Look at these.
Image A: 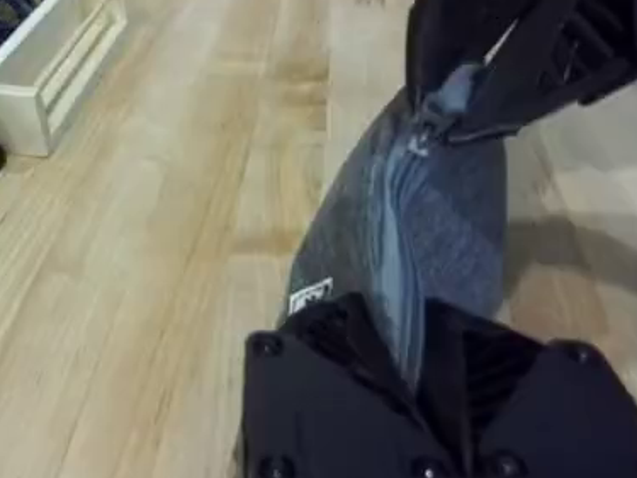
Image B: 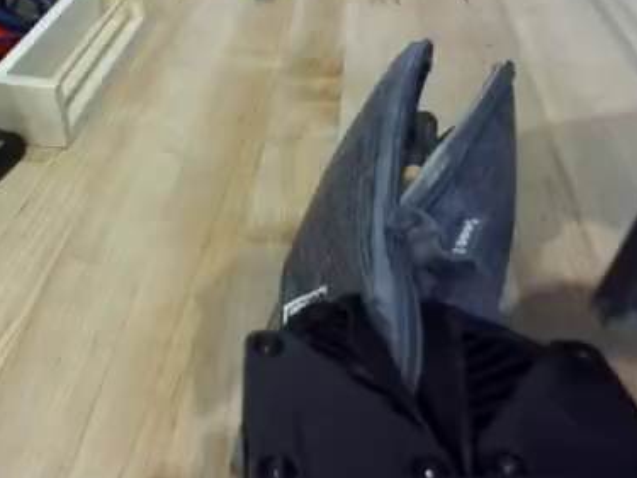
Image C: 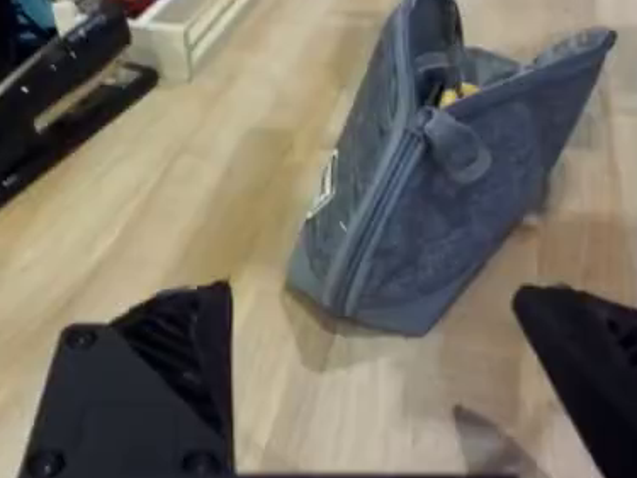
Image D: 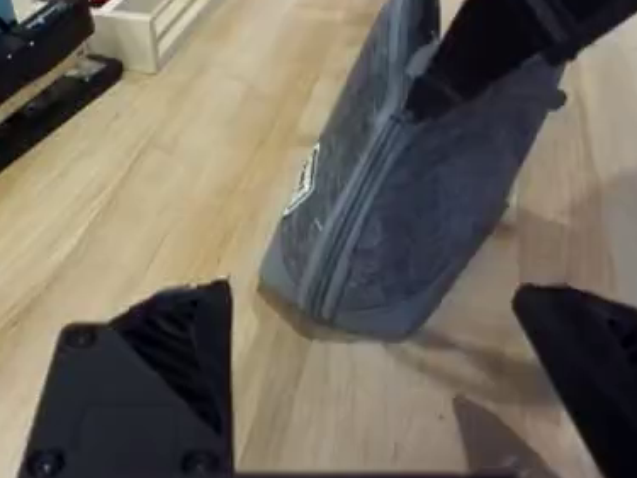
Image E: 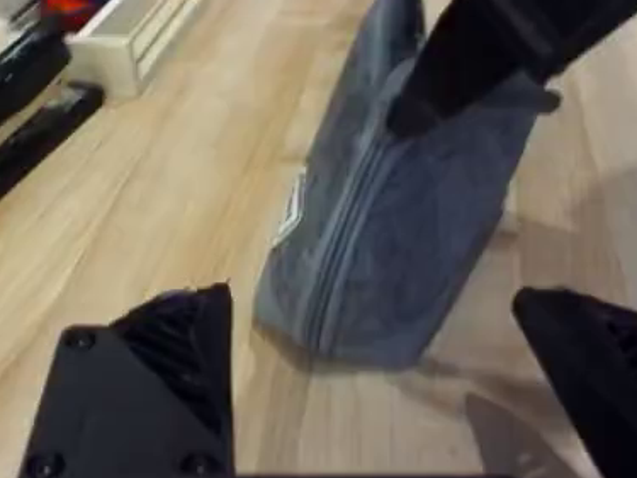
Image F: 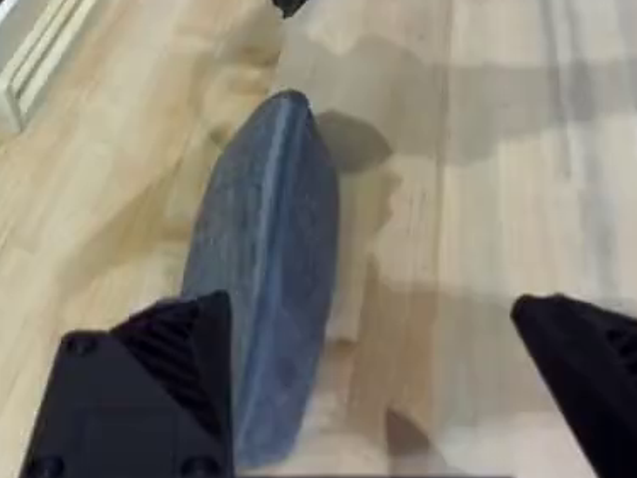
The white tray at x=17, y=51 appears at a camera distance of 0.44 m.
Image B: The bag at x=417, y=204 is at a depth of 0.19 m.
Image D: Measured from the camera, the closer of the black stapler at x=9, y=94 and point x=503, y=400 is point x=503, y=400.
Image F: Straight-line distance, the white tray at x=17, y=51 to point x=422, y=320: 0.35 m.
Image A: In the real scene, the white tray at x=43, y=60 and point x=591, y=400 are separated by 0.39 m, point to point.
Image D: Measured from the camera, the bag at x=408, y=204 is 0.27 m away.
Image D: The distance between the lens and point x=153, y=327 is 0.16 m.
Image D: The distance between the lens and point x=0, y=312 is 0.29 m.
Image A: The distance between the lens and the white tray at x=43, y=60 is 0.40 m.
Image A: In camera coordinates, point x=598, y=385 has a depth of 0.15 m.
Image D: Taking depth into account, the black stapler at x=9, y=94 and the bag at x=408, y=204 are 0.26 m apart.
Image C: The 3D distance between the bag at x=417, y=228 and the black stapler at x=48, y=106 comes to 0.26 m.
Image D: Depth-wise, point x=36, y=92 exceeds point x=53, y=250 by 0.07 m.
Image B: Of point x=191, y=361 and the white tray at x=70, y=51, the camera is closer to point x=191, y=361.
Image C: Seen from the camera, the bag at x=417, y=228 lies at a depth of 0.28 m.
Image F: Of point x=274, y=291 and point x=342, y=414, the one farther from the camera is point x=342, y=414.
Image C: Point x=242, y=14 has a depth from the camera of 0.58 m.
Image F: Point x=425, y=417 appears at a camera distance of 0.35 m.
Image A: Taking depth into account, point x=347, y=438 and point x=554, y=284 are 0.22 m apart.
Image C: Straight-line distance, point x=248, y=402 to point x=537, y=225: 0.20 m.
